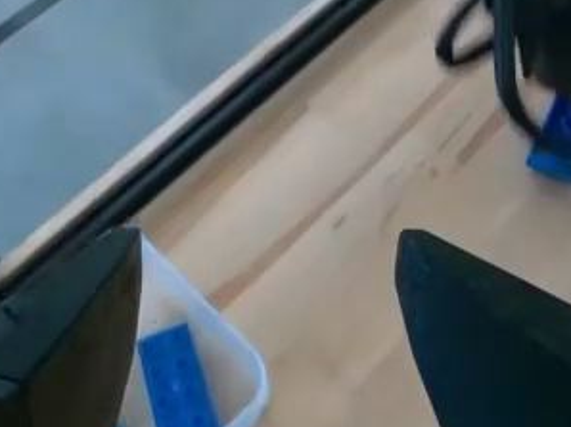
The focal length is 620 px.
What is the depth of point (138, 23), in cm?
179.9
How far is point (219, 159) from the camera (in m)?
0.453
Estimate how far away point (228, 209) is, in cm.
43.0
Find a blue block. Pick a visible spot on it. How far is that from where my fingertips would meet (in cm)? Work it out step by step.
Where the fingertips would meet: pixel (280, 261), depth ≈ 11.0 cm
Blue block: pixel (179, 385), depth ≈ 34.7 cm
Ahead = object depth - fingertip depth = 34.7 - 11.0 = 23.7 cm
Right of the fingertips ≈ -3.5 cm
Down from the fingertips ≈ 11.2 cm
Distance = √(ahead² + right² + down²) = √(23.7² + (-3.5)² + 11.2²) = 26.4 cm
